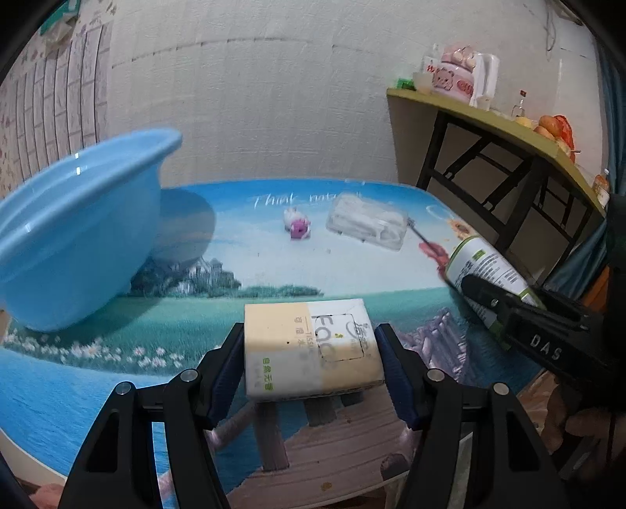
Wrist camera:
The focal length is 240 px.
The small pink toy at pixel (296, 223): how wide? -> 2.4 centimeters wide.
